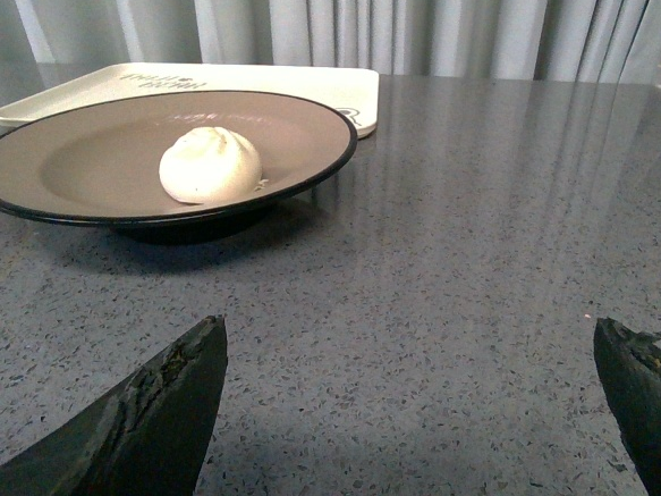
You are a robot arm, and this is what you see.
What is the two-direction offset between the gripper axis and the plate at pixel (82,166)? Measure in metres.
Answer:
left by 0.19m, then down by 0.04m
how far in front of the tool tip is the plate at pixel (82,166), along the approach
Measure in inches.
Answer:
about 8in
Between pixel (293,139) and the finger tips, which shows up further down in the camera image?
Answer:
the finger tips
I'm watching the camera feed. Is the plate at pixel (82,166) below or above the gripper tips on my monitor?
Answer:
above
